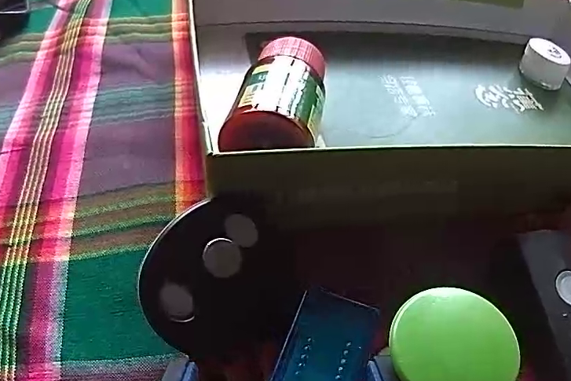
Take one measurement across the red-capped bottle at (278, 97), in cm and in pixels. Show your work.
Physical span ≈ 2.9 cm
Edges: (238, 90), (323, 105)
Apparent span = √((323 - 238)² + (105 - 90)²) = 86 px
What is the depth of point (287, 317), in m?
0.132
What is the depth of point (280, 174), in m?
0.134
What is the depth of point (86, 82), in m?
0.207
